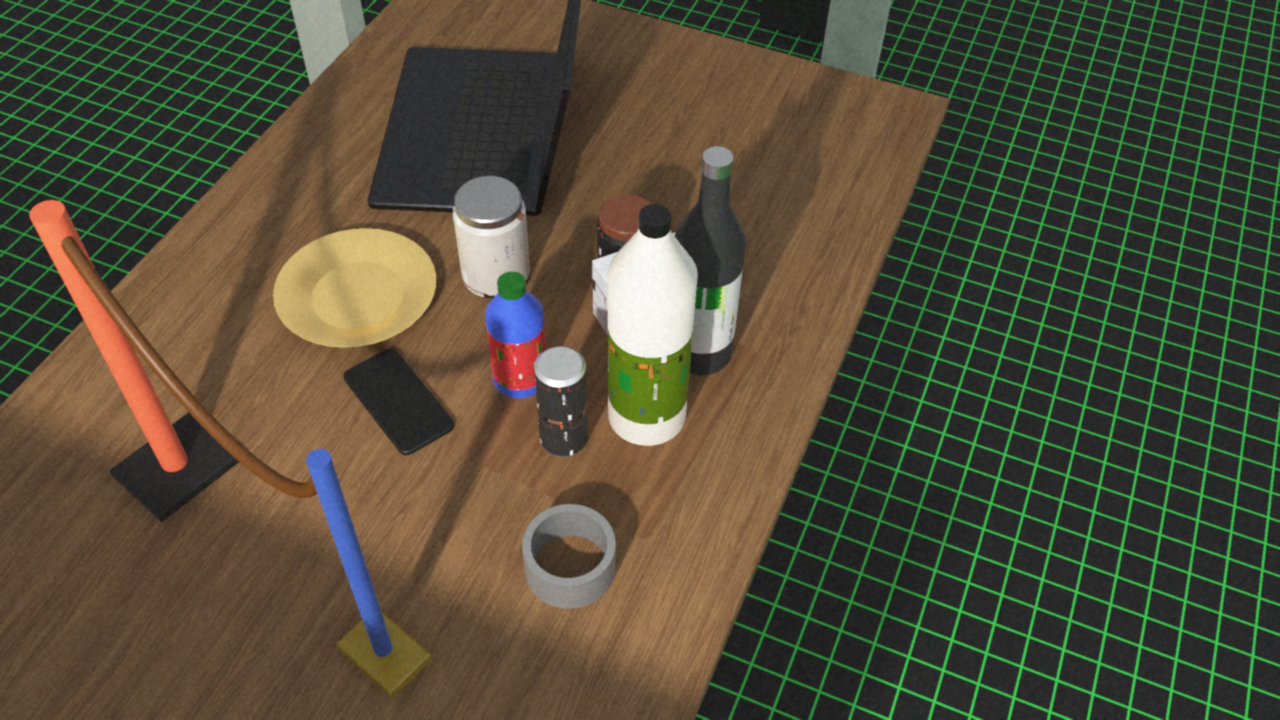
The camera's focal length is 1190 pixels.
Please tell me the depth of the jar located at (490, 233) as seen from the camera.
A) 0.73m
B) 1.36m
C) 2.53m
B)
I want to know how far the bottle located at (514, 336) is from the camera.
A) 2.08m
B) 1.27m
B)
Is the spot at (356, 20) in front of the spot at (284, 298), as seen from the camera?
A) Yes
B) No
B)
